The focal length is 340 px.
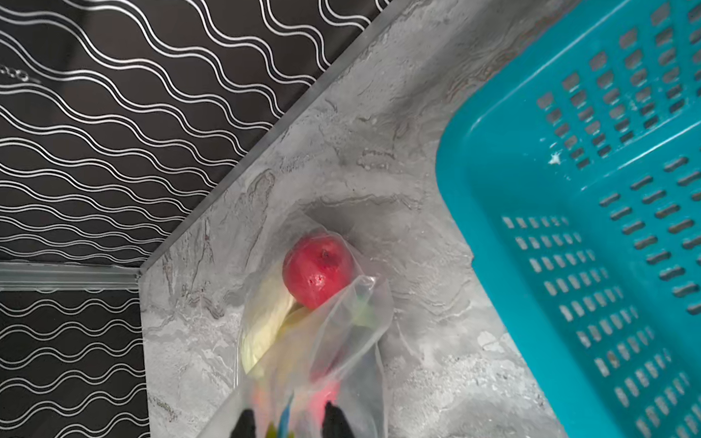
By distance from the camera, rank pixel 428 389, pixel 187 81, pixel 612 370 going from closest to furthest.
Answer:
pixel 612 370 < pixel 428 389 < pixel 187 81

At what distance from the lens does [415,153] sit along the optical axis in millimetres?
306

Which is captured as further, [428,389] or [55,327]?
[55,327]

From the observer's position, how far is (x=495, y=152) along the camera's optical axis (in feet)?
0.601

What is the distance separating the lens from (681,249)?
0.210 metres

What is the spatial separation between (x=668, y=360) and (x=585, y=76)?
0.132m

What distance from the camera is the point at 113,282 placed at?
0.606m

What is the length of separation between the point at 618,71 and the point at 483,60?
12.4cm

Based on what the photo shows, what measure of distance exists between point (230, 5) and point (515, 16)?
238mm

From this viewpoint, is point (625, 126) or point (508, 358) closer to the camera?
point (625, 126)

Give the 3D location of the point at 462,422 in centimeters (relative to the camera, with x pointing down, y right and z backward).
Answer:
(13.7, 7.8, -25.7)

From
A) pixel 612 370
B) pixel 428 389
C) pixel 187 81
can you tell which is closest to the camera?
pixel 612 370

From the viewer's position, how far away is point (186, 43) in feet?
1.064

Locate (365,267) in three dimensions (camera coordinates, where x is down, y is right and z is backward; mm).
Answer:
(41, 11, -312)

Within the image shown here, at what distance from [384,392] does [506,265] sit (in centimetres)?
18.3

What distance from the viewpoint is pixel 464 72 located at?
0.958 feet

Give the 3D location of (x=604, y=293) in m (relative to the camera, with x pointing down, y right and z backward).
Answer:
(0.035, 0.123, -0.193)

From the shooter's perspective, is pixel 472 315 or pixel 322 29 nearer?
pixel 472 315

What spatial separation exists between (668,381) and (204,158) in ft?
1.565

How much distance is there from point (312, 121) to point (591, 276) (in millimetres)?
279

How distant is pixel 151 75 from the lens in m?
0.337

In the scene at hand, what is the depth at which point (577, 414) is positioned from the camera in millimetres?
138

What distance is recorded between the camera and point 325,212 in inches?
13.98
